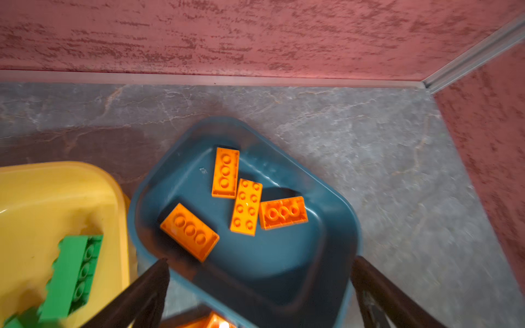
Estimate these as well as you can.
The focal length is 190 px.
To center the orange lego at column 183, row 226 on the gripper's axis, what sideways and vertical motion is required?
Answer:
left by 9.0cm, down by 7.5cm
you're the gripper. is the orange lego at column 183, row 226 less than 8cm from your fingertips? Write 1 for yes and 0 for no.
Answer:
0
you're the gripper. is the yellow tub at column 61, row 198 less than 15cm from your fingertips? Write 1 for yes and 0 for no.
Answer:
0
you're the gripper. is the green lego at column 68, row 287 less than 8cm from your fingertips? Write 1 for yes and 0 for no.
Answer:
0
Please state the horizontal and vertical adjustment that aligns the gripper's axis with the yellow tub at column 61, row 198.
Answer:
left by 21.9cm, down by 3.7cm
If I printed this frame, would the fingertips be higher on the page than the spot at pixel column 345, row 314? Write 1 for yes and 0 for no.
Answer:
1
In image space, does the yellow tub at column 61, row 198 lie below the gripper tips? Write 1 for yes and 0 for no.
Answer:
0
